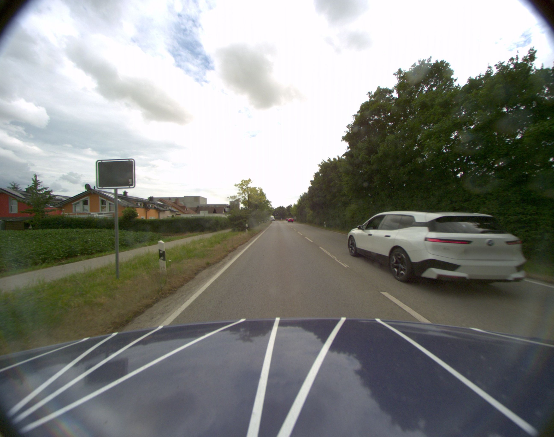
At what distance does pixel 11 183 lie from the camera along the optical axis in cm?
4716

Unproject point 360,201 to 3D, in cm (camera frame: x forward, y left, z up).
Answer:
(1680, -710, 167)

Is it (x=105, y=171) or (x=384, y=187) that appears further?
(x=384, y=187)

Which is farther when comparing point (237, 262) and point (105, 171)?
point (237, 262)

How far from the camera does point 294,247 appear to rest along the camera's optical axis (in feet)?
35.4

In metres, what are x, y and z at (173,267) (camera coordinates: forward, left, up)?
(6.34, 3.40, -1.52)

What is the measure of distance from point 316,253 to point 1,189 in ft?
147

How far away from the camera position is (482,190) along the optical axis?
320 inches

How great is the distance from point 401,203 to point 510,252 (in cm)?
1009

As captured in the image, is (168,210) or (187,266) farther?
(168,210)

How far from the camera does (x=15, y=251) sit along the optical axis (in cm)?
893

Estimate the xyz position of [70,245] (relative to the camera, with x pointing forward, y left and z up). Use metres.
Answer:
(11.29, 12.07, -1.45)

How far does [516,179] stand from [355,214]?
42.0ft

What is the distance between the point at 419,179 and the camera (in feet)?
31.3

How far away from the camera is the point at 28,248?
9.42 m

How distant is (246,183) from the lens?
27584 millimetres

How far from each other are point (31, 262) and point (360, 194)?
19411mm

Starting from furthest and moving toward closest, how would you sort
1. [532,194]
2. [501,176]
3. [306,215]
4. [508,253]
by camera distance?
[306,215]
[501,176]
[532,194]
[508,253]

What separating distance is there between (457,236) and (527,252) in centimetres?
81

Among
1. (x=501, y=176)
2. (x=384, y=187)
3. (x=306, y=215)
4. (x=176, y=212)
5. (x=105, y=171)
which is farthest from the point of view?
(x=176, y=212)

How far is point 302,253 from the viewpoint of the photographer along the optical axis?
29.4 feet

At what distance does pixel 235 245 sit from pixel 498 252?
32.4 ft

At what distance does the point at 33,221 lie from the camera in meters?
23.7
